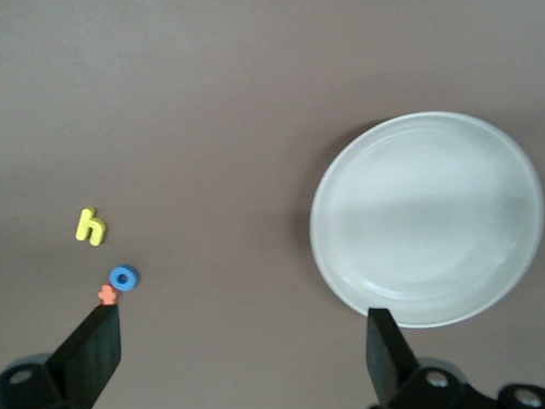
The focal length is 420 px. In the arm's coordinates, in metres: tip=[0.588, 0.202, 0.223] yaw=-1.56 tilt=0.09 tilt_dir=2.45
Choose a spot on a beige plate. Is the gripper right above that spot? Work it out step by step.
Beige plate: at (426, 217)
Going straight down, the gripper lands at: (275, 182)
Offset right in the image ~ 0.139 m
Offset up in the image ~ -0.032 m
Image right, in the arm's axes = (cos(yaw), sin(yaw)) = (cos(-1.56), sin(-1.56)) = (0.011, -1.000)
Image up, in the arm's axes = (-sin(yaw), cos(yaw)) = (1.000, 0.011)
Move = offset right * image right + offset up * image up = 0.139 * (0.011, -1.000) + (-0.032) * (1.000, 0.011) = (-0.030, -0.139) m
Goal = tip + move = (0.588, 0.202) + (-0.030, -0.139) = (0.558, 0.063) m
Length of the move = sqrt((-0.030)**2 + (-0.139)**2) = 0.142 m
Lined up (within 0.02 m)? 0.142 >= 0.02, so no
